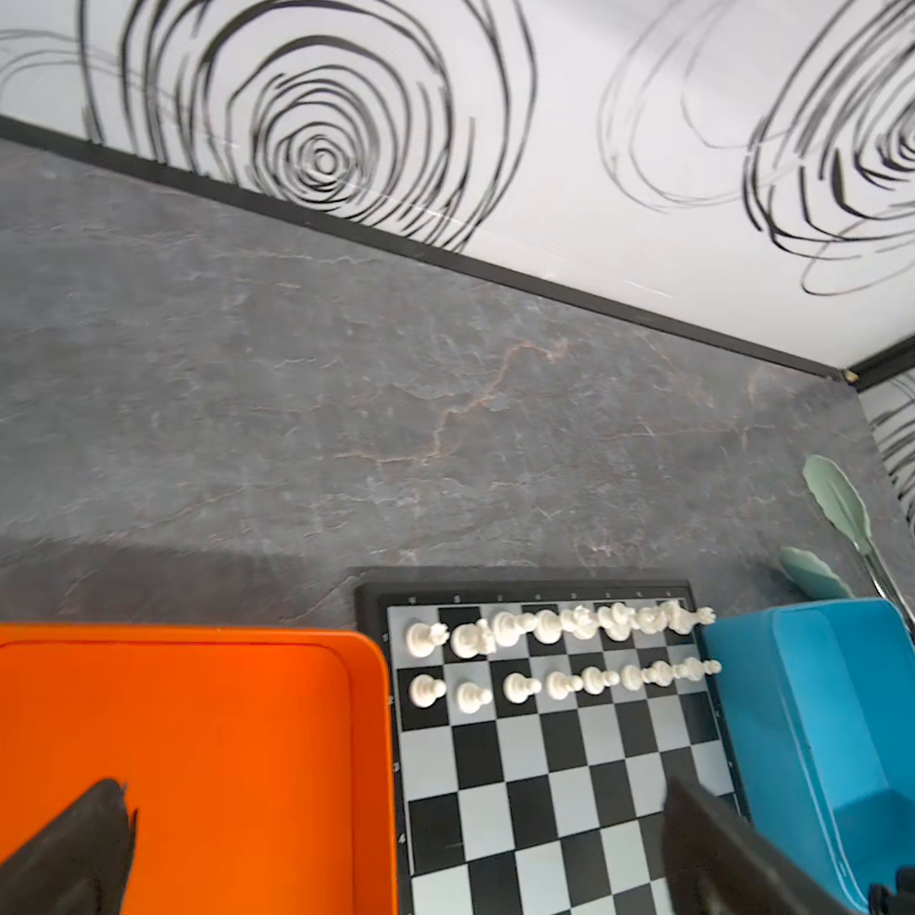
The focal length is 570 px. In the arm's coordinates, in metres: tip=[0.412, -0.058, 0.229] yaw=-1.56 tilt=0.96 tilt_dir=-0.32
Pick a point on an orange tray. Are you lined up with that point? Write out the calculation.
Orange tray: at (209, 711)
Going straight down, the gripper lands at: (203, 774)
Offset right in the image ≈ -0.001 m
Offset up in the image ≈ 0.027 m
Image right, in the arm's axes = (cos(yaw), sin(yaw)) = (cos(-1.56), sin(-1.56)) = (0.011, -1.000)
Image up, in the arm's axes = (-sin(yaw), cos(yaw)) = (1.000, 0.011)
Move = offset right * image right + offset up * image up = -0.001 * (0.011, -1.000) + 0.027 * (1.000, 0.011) = (0.027, 0.001) m
Target = tip + move = (0.412, -0.058) + (0.027, 0.001) = (0.439, -0.057) m
Distance to move = sqrt(0.027^2 + 0.001^2) = 0.027 m
Lined up (within 0.02 m)? 0.027 >= 0.02, so no
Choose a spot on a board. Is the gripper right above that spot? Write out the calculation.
Board: at (550, 808)
Going straight down, the gripper lands at: (203, 774)
Offset right in the image ≈ 0.196 m
Offset up in the image ≈ -0.020 m
Image right, in the arm's axes = (cos(yaw), sin(yaw)) = (cos(-1.56), sin(-1.56)) = (0.011, -1.000)
Image up, in the arm's axes = (-sin(yaw), cos(yaw)) = (1.000, 0.011)
Move = offset right * image right + offset up * image up = 0.196 * (0.011, -1.000) + (-0.020) * (1.000, 0.011) = (-0.018, -0.196) m
Target = tip + move = (0.412, -0.058) + (-0.018, -0.196) = (0.394, -0.254) m
Distance to move = sqrt((-0.018)^2 + (-0.196)^2) = 0.197 m
Lined up (within 0.02 m)? 0.197 >= 0.02, so no
